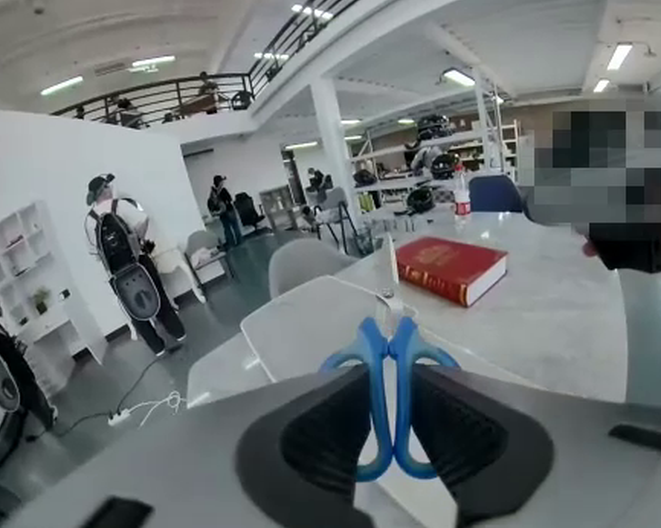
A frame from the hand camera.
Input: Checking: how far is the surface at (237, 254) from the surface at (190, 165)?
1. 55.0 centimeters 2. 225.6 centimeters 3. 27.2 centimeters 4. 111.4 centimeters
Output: 2
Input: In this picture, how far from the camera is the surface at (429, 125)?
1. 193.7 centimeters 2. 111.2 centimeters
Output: 1
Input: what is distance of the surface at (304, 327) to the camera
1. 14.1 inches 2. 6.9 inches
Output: 1
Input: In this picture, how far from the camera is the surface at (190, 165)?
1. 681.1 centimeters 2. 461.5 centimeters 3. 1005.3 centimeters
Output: 2
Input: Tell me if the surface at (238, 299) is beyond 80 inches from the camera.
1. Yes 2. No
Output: 1
